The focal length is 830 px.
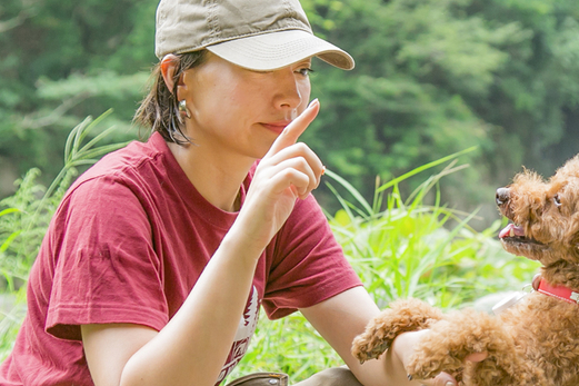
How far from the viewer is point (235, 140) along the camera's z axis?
163 centimetres

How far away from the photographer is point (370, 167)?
47.5 feet

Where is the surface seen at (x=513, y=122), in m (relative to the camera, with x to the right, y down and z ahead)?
(5.05, -1.57, 18.39)

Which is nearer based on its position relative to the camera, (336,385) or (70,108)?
(336,385)

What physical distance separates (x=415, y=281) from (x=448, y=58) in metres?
12.7

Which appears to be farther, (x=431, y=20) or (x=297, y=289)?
(x=431, y=20)

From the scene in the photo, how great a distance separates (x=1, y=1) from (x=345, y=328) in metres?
13.4

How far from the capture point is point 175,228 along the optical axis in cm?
164

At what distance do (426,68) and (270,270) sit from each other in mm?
14049

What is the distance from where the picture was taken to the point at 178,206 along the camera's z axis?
5.42 feet

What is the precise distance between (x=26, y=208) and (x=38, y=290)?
196cm

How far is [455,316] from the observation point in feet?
5.00

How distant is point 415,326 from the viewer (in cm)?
161

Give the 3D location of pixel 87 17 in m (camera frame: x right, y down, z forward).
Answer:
(-3.38, -2.94, 14.36)

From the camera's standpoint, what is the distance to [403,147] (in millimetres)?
14816

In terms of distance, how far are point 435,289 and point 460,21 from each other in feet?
42.5

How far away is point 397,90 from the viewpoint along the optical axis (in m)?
14.5

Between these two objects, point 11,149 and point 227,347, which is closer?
point 227,347

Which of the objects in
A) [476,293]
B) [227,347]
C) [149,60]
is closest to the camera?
[227,347]

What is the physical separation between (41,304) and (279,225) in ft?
1.72

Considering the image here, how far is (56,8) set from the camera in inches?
569

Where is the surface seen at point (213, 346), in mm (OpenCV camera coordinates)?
(-124, 253, 1357)

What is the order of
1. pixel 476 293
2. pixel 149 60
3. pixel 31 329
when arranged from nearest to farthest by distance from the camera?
pixel 31 329
pixel 476 293
pixel 149 60
